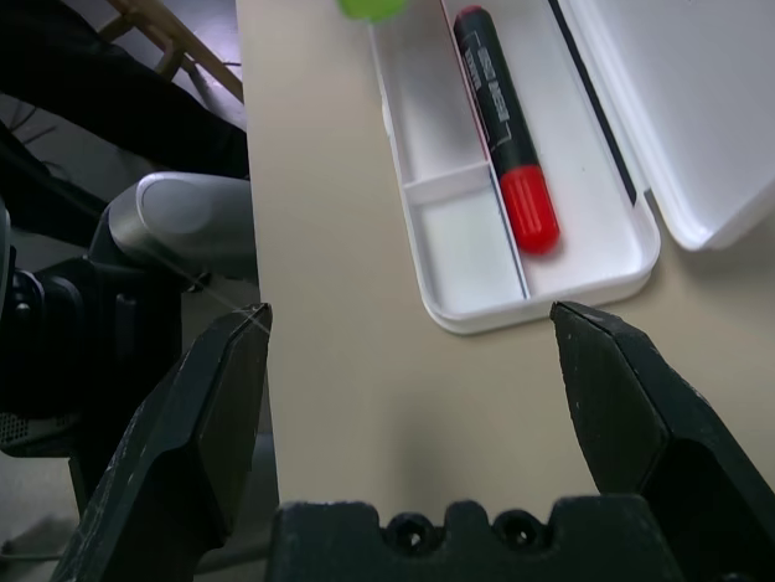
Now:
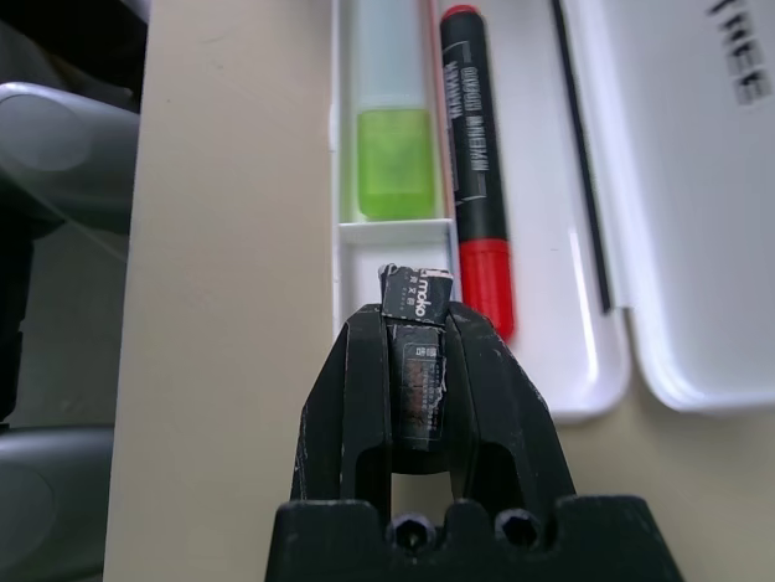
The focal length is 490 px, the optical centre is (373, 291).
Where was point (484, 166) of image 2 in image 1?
[506, 116]
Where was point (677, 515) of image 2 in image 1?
[740, 356]
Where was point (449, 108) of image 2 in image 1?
[472, 84]
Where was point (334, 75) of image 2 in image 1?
[381, 86]
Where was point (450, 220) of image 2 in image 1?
[488, 162]
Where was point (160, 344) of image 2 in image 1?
[289, 307]
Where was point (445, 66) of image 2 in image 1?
[463, 54]
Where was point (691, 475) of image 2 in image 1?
[747, 321]
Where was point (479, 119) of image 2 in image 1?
[496, 84]
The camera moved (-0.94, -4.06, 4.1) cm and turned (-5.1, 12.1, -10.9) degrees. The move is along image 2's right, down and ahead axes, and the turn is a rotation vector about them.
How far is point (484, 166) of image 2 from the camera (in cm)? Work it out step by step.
Same point in image 1: (506, 116)
Lens distortion: small
With the camera's turn undone = (506, 116) rotated by (5.1, -12.1, 10.9) degrees = (437, 92)
Parallax in y = 92 - 166 = -74 px
Pixels from centre = 92 - 291 = -199 px
Depth = (focal length · move down - pixels from centre · move ahead) / parallax = (490 · (-4.06) - (-199) · 4.1) / (-74) = (-1989.4 - (-815.9)) / (-74) = -1173.5 / (-74) = 15.9 cm
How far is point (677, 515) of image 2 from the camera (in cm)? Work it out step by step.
Same point in image 1: (740, 356)
Lens distortion: small
With the camera's turn undone = (740, 356) rotated by (5.1, -12.1, 10.9) degrees = (584, 358)
Parallax in y = 358 - 515 = -157 px
Pixels from centre = 358 - 291 = 67 px
Depth = (focal length · move down - pixels from centre · move ahead) / parallax = (490 · (-4.06) - 67 · 4.1) / (-157) = (-1989.4 - 274.7) / (-157) = -2264.1 / (-157) = 14.4 cm
